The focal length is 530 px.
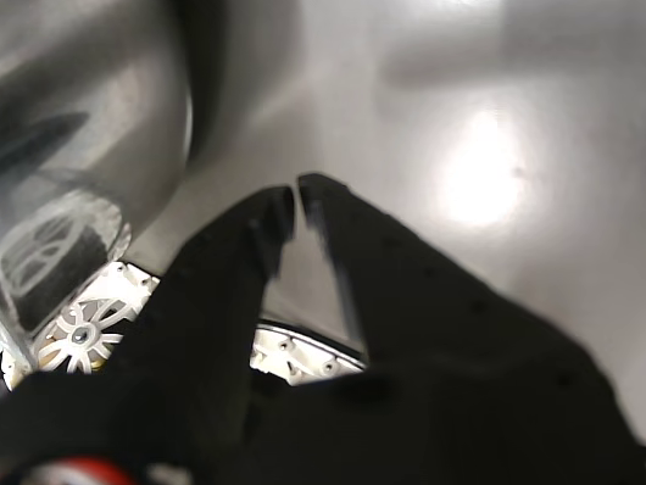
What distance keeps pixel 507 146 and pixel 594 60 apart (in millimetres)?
35

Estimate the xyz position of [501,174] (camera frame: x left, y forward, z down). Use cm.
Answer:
(-4.7, 13.2, -1.8)

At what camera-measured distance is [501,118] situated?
0.120 meters

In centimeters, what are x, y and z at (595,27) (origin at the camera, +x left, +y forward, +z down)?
(-5.8, 9.1, -4.6)

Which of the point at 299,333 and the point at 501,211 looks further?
the point at 299,333

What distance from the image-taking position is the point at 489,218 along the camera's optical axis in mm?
144

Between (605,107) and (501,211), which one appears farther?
(501,211)

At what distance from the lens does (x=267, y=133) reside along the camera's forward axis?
0.168m

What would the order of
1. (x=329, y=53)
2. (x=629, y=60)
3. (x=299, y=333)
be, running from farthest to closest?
(x=299, y=333)
(x=329, y=53)
(x=629, y=60)

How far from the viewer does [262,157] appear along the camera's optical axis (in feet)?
0.583

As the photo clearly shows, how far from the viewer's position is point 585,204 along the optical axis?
0.123 meters

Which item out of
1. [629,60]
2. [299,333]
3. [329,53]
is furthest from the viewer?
[299,333]

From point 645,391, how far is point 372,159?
128 millimetres

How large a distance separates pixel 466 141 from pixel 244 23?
0.234ft

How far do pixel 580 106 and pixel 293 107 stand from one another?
0.276 feet

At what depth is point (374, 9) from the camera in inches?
4.61

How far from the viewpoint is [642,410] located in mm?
158

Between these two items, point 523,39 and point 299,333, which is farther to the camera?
point 299,333

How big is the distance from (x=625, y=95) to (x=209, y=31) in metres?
0.120

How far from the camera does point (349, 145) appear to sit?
0.503ft

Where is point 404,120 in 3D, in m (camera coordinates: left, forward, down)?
(-0.022, 0.137, -0.033)

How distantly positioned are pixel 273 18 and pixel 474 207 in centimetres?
7.7

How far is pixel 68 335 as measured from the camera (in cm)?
27.8
